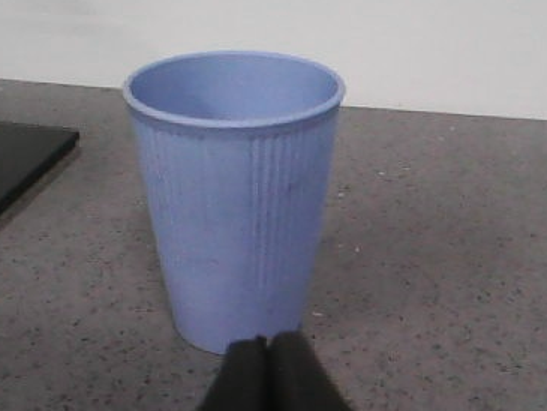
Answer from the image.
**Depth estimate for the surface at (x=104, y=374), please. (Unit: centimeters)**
It's roughly 28.8 centimeters from the lens.

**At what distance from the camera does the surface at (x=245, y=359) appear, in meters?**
The surface at (x=245, y=359) sits about 0.102 meters away.

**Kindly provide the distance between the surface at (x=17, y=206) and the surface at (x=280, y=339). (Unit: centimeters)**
Just about 33.8 centimeters.

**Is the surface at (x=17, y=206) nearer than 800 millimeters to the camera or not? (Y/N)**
Y

